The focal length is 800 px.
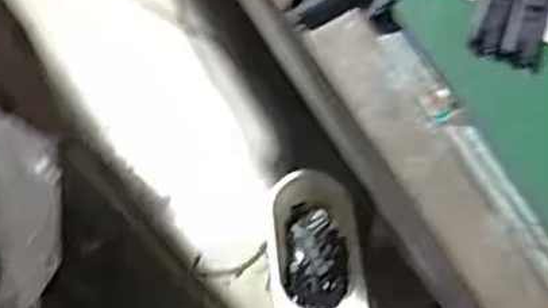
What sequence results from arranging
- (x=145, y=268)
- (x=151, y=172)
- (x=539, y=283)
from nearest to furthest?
(x=539, y=283) → (x=145, y=268) → (x=151, y=172)

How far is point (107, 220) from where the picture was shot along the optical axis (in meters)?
1.245

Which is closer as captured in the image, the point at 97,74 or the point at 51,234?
the point at 51,234

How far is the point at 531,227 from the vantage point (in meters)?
0.550

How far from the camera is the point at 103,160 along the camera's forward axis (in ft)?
4.358

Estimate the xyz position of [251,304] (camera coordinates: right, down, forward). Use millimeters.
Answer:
(-37, 249, 1315)

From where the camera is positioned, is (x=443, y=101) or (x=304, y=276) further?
(x=304, y=276)

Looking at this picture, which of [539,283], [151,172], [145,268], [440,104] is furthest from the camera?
[151,172]

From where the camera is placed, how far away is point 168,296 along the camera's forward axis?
1274 millimetres

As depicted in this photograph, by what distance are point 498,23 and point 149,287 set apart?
0.821 metres

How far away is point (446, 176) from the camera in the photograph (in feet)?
1.797

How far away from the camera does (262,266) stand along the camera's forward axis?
138.5 centimetres

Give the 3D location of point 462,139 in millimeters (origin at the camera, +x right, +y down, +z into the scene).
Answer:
(135, -10, 565)

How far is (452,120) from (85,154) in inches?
33.27

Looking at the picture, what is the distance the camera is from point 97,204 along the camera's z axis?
4.080 ft

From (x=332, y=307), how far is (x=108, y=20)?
2.556 feet

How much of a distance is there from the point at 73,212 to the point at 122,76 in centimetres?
54.4

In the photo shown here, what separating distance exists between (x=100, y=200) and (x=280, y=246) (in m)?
0.306

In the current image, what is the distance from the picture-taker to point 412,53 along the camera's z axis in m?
0.599

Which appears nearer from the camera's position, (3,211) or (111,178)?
(3,211)

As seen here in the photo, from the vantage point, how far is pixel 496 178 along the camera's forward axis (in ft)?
1.821

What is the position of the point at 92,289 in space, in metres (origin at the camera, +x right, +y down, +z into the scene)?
(-0.272, 0.204, 1.215)
